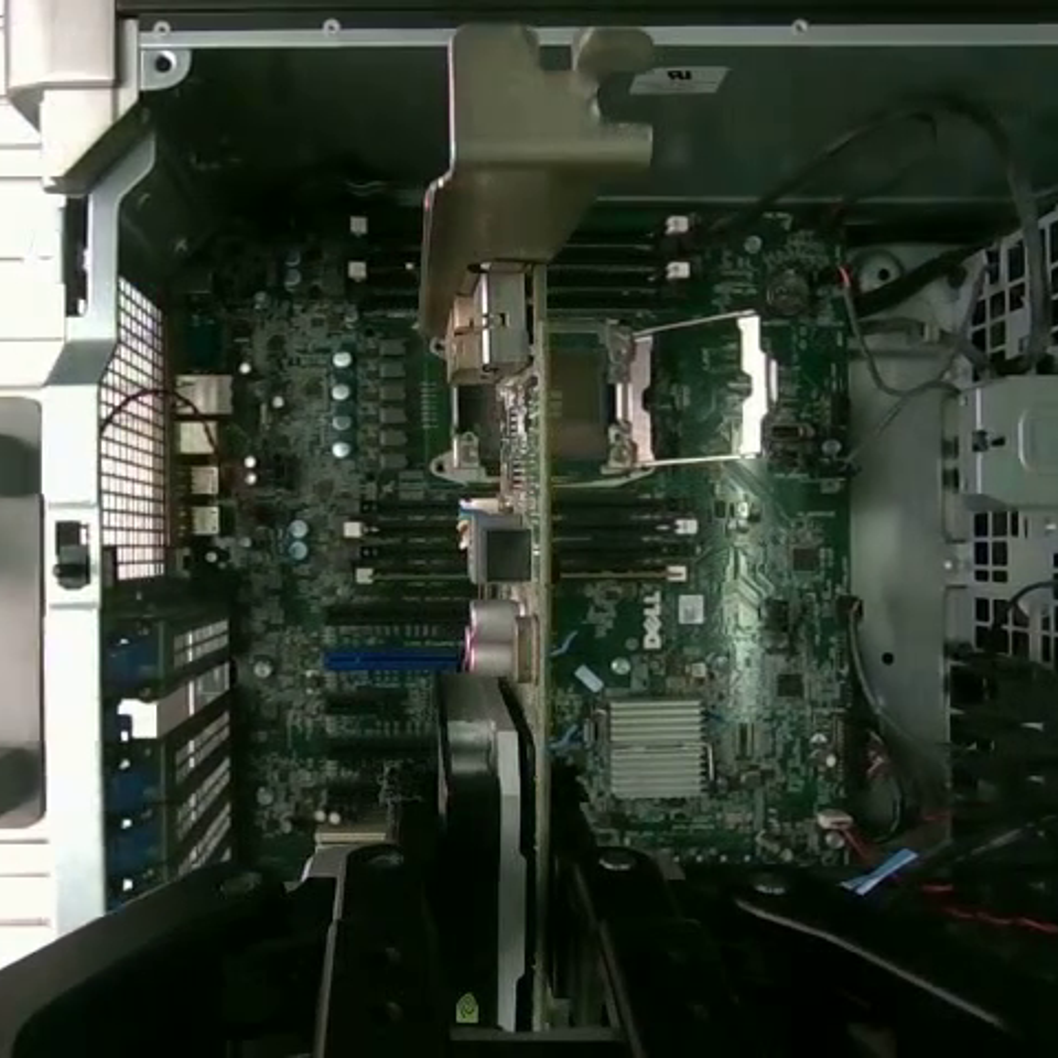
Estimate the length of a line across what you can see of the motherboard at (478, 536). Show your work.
Physical span ≈ 30.2 cm
Edge pixels: (190, 544), (847, 528)
Span in the image = √((847 − 190)² + (544 − 528)²) = 657 px
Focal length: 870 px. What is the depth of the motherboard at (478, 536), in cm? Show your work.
Depth = focal length × physical span / span in the image = 870 × 30.2 / 657 = 40.0 cm
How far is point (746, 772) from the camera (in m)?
0.40
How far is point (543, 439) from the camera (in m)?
0.13
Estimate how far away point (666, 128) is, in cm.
33.0
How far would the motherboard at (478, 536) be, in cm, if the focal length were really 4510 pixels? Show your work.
Depth = focal length × physical span / span in the image = 4510 × 30.2 / 657 = 207.3 cm
